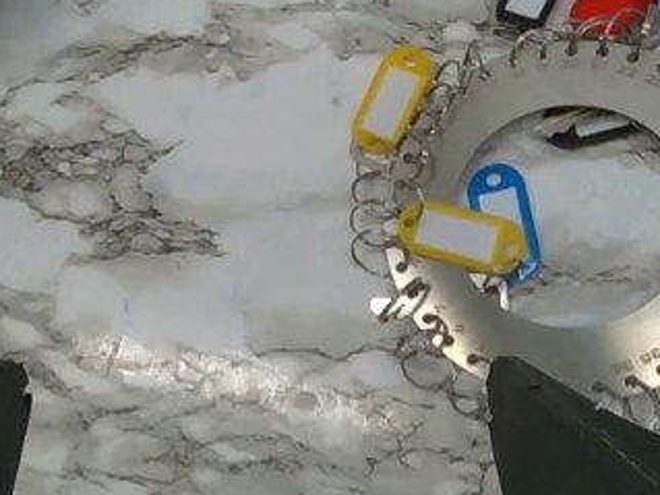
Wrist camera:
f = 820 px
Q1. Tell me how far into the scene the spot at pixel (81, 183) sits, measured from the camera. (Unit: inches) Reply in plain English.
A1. Measured from the camera, the spot at pixel (81, 183) is 15 inches away.

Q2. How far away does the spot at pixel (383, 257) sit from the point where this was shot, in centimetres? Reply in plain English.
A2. The camera is separated from the spot at pixel (383, 257) by 33 centimetres.

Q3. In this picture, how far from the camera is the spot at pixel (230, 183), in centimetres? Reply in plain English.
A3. The spot at pixel (230, 183) lies at roughly 35 centimetres from the camera.

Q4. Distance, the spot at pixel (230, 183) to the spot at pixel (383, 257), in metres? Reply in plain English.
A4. In the real scene, the spot at pixel (230, 183) and the spot at pixel (383, 257) are separated by 0.08 metres, point to point.

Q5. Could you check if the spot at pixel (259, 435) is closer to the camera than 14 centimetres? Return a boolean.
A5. false

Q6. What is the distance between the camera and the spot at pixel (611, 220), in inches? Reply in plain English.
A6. The depth of the spot at pixel (611, 220) is 12 inches.

